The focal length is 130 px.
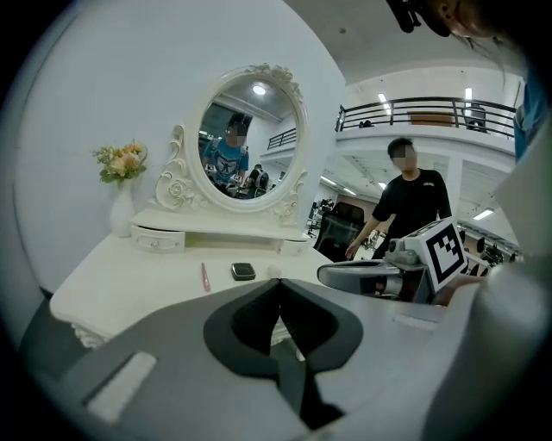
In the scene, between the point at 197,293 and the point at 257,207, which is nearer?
the point at 197,293

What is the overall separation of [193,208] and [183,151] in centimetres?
21.8

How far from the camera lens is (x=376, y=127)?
1.800m

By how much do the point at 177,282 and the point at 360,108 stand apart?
13.362ft

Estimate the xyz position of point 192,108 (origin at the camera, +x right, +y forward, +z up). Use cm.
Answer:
(-30.2, 33.4, 39.3)

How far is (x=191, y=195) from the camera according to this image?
444 millimetres

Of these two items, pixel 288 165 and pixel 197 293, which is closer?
pixel 197 293

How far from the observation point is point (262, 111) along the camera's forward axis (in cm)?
48.3

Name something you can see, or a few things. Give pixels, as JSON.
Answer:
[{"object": "oval mirror", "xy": [251, 139]}, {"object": "office chair", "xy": [337, 226]}]

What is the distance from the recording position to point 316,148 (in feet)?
2.177

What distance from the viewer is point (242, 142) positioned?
497mm

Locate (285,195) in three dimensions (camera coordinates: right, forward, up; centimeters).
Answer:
(4.4, 64.6, 11.8)

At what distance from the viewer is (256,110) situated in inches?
18.50

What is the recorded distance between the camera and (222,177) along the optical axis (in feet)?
1.649

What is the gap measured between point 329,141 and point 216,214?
792mm

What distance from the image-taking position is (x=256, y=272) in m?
0.414

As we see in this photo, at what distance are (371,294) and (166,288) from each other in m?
0.392
